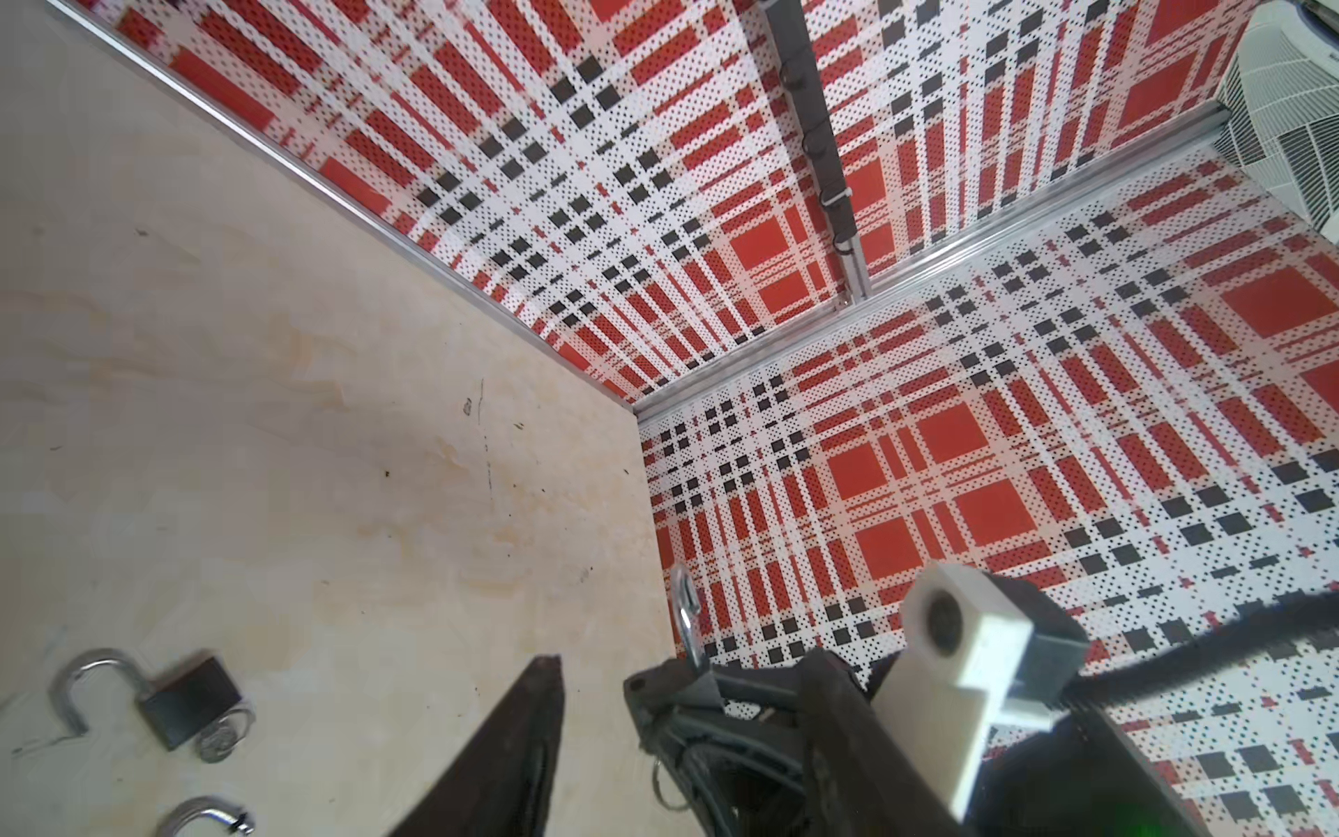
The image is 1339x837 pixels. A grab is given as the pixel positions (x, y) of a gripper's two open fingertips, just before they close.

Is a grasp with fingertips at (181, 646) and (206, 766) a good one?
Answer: Yes

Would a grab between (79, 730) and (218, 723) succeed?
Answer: No

